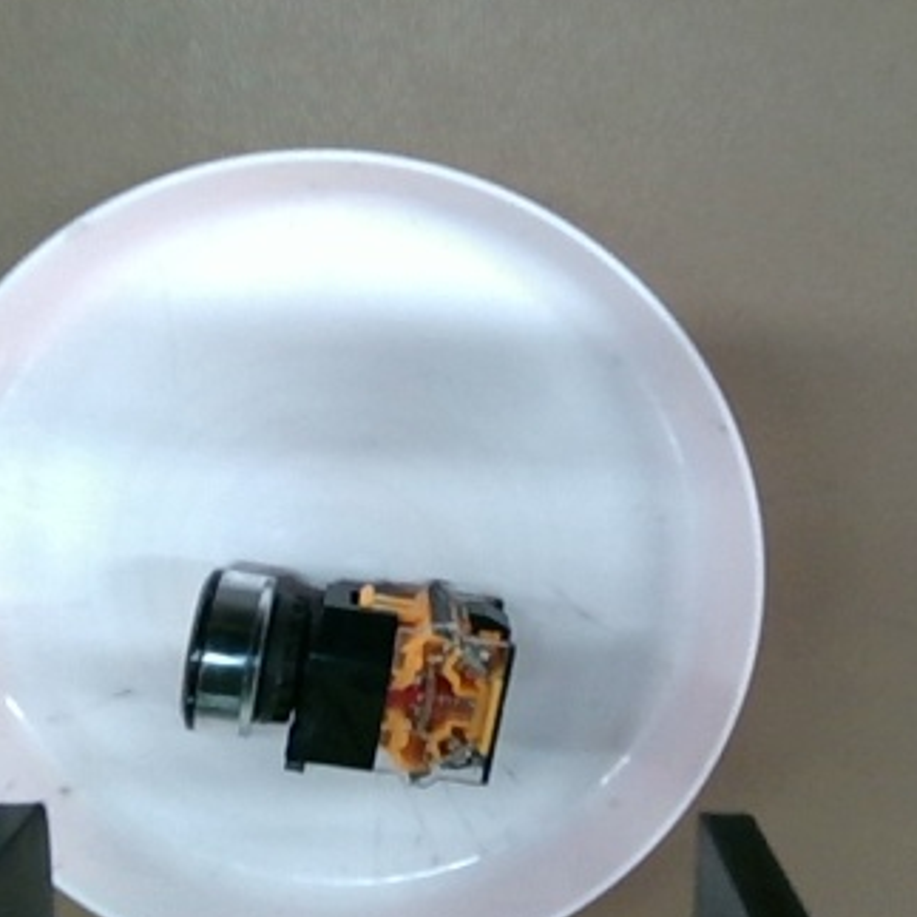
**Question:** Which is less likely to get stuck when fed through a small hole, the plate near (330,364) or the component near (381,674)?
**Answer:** The component

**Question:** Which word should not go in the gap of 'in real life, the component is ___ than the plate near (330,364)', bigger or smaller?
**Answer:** Bigger

